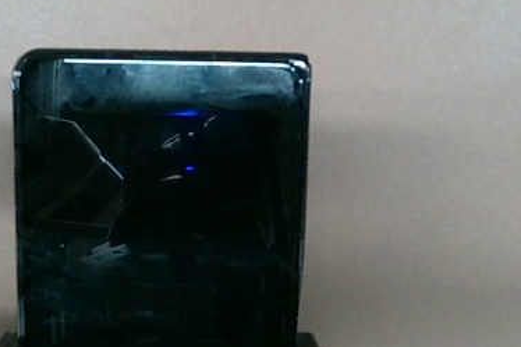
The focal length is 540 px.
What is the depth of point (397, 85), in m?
0.20
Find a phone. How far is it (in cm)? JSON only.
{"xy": [163, 160], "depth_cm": 13.2}
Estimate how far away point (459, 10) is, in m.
0.20
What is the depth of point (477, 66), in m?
0.20
